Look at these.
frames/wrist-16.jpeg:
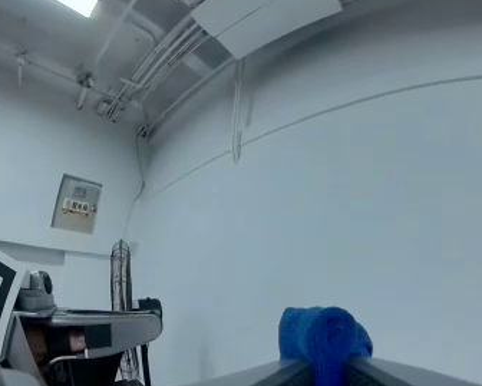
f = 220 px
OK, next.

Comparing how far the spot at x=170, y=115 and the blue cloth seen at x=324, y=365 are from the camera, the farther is the spot at x=170, y=115.
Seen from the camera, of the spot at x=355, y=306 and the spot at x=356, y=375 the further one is the spot at x=355, y=306.
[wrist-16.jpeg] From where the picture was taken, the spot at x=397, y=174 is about 772 mm away.
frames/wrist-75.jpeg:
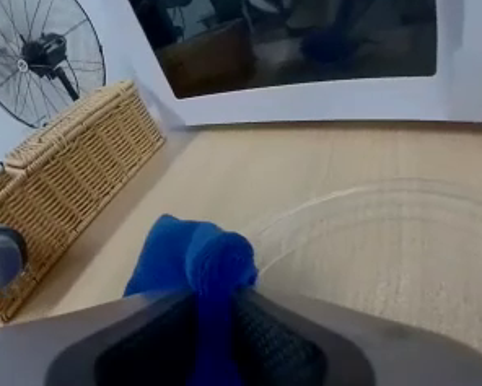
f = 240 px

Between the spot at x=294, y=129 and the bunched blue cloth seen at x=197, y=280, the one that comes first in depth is the bunched blue cloth seen at x=197, y=280.
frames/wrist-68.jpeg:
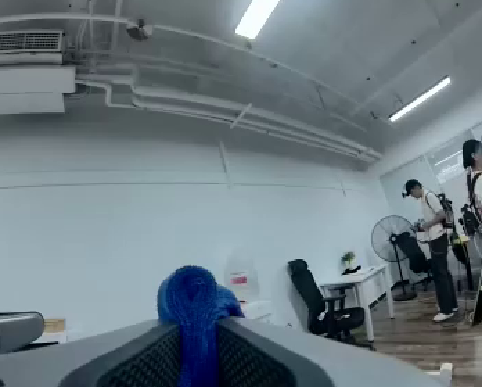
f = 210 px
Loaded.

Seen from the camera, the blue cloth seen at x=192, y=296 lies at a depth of 97 mm.
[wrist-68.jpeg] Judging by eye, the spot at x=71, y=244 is 1367 mm from the camera.
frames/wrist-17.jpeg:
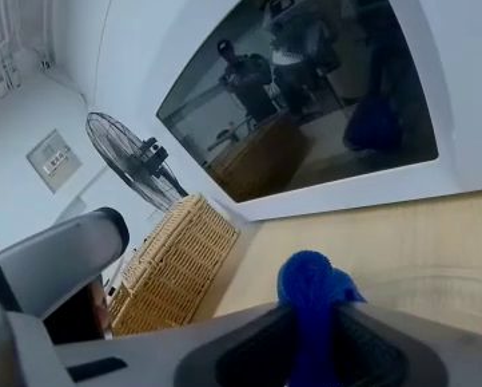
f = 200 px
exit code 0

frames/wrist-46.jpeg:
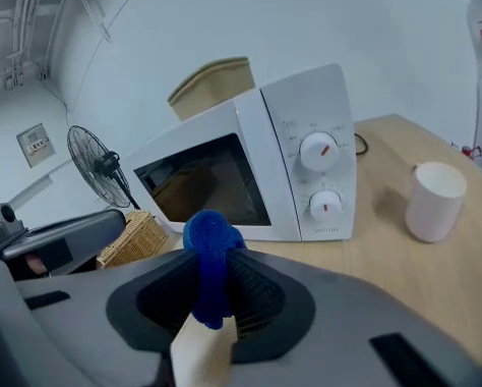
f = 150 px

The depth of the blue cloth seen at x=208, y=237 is 105 mm.
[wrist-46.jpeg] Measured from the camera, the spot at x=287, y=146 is 164 mm away.
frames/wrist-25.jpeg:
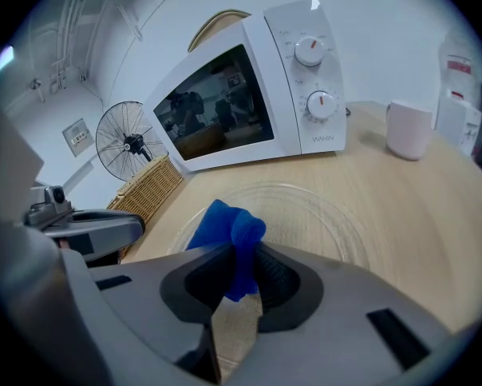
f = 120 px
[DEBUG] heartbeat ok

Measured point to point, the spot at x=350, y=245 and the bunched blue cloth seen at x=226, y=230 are 125 mm apart.
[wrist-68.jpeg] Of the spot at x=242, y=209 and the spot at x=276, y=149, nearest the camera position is the spot at x=242, y=209.
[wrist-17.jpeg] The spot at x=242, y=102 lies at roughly 182 mm from the camera.
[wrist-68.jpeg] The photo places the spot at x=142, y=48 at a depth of 2017 mm.
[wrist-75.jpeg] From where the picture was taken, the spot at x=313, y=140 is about 233 mm away.
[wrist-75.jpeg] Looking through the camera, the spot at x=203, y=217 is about 205 mm away.
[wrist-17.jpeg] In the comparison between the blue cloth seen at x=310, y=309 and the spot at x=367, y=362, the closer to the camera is the spot at x=367, y=362.
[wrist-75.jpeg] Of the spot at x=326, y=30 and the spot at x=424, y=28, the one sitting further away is the spot at x=326, y=30.
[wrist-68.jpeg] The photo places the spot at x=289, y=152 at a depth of 3439 mm.
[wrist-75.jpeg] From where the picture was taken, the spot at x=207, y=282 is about 101 mm away.
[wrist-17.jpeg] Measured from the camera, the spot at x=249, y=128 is 201 mm away.
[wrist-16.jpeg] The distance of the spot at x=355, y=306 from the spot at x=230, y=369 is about 907 mm.
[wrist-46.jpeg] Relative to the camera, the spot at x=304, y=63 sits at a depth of 588 mm.
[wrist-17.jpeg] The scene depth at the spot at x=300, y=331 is 92 mm.
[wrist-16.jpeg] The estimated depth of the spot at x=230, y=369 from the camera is 1083 mm.
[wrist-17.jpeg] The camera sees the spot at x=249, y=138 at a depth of 209 mm.
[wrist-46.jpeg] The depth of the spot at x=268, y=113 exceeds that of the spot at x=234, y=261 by 46 mm.
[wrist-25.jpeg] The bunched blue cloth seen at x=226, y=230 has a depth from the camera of 116 mm.
